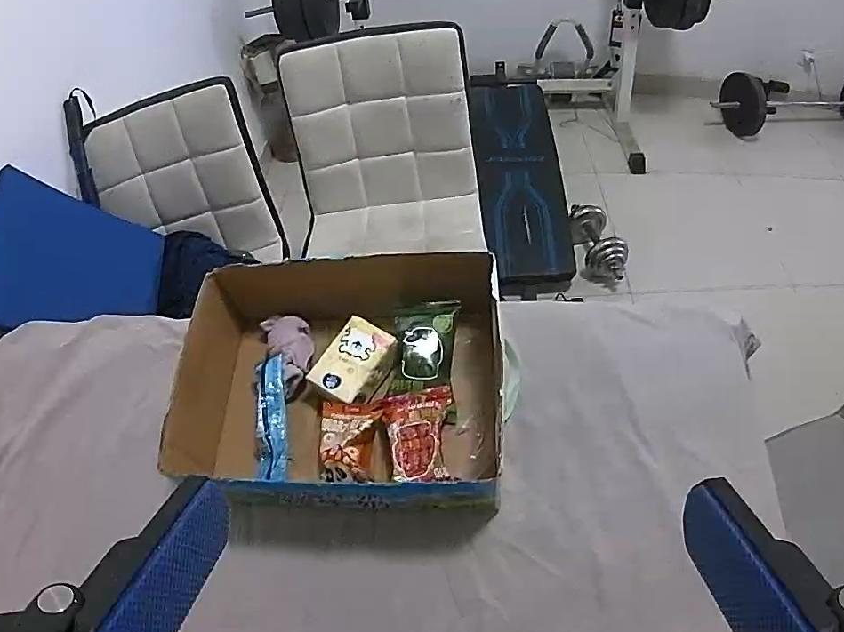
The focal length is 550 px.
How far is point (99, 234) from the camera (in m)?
1.02
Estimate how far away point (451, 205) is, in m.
1.34
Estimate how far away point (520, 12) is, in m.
2.03
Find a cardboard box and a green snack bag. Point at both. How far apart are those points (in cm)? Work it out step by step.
Cardboard box: pixel (209, 432), depth ≈ 59.1 cm
Green snack bag: pixel (422, 327), depth ≈ 63.2 cm
Difference across the image ≈ 28.2 cm
Depth difference = 63.2 - 59.1 = 4.1 cm
Distance = sqrt(difference across the image^2 + depth difference^2) = sqrt(28.2^2 + 4.1^2) = 28.5 cm
